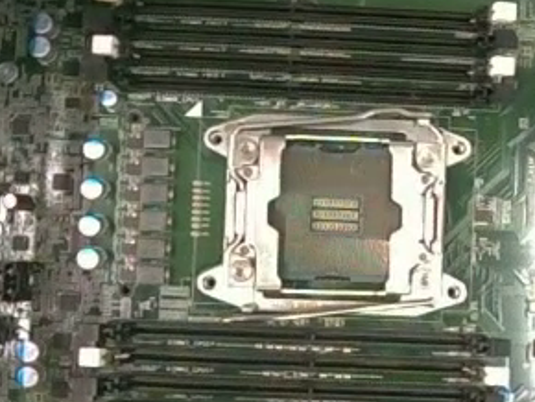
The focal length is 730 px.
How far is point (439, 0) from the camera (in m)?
0.286
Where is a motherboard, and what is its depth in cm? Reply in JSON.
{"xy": [266, 236], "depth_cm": 27.6}
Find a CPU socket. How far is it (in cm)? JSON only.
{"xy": [336, 196], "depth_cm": 28.3}
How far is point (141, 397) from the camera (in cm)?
27.8
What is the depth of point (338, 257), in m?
0.282
